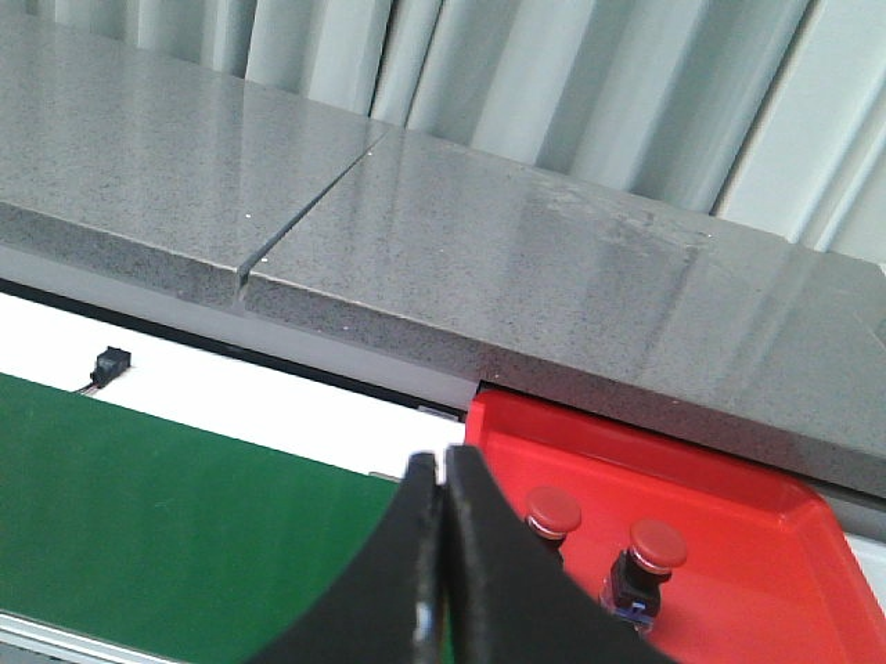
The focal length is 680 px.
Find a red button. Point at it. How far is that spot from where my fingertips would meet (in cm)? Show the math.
Where the fingertips would meet: pixel (456, 503), depth ≈ 11.7 cm
Red button: pixel (555, 511), depth ≈ 45.2 cm
Ahead = object depth - fingertip depth = 45.2 - 11.7 = 33.5 cm
Right of the fingertips ≈ 7.4 cm
Down from the fingertips ≈ 9.7 cm
Distance = √(ahead² + right² + down²) = √(33.5² + 7.4² + 9.7²) = 35.7 cm
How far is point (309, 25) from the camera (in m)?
1.109
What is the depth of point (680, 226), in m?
1.042
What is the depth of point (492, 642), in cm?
6.3
